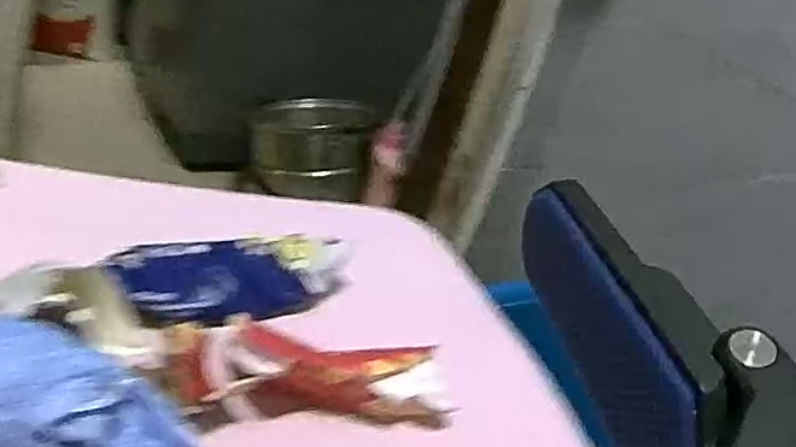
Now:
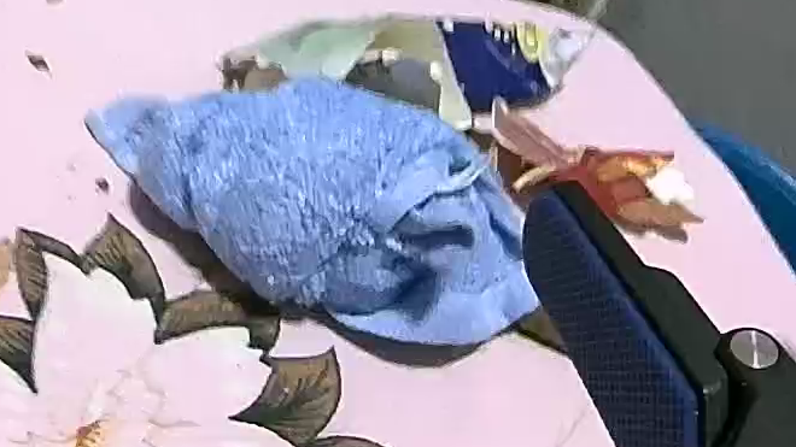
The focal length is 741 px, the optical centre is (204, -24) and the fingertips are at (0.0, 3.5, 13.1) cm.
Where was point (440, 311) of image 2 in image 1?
out of view
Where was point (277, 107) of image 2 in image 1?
out of view
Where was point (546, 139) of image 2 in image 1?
[293, 343]
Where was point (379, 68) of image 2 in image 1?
[58, 308]
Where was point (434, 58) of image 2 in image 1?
[93, 302]
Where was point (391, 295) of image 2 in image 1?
out of view
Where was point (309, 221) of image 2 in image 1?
out of view
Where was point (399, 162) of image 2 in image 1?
[45, 387]
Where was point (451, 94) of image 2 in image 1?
[115, 329]
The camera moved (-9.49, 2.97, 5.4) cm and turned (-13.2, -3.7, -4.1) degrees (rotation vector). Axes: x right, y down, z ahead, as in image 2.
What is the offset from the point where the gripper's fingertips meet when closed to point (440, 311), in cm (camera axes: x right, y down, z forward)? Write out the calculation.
Match in image 1: out of view, so can't triangulate
Depth by eye ~ 17.8 cm
Right of the camera ~ 6.4 cm
Down from the camera ~ 9.1 cm
From the fingertips = (right, down, depth) - fingertips = (6.4, 9.1, 17.8) - (0.0, 3.5, 13.1) = (6.4, 5.6, 4.7) cm
If I closed now, would that point be between the fingertips? no
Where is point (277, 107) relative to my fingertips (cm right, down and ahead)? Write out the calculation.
Match in image 1: out of view, so can't triangulate
Depth by eye ~ 20.4 cm
Right of the camera = (x - centre x) * depth / focal length = (277 - 204) * 20.4 / 741 = 2.0 cm
Down from the camera = (y - centre y) * depth / focal length = (107 - (-24)) * 20.4 / 741 = 3.6 cm
From the fingertips = (right, down, depth) - fingertips = (2.0, 3.6, 20.4) - (0.0, 3.5, 13.1) = (2.0, 0.1, 7.3) cm
If I closed now, would that point be between the fingertips? no
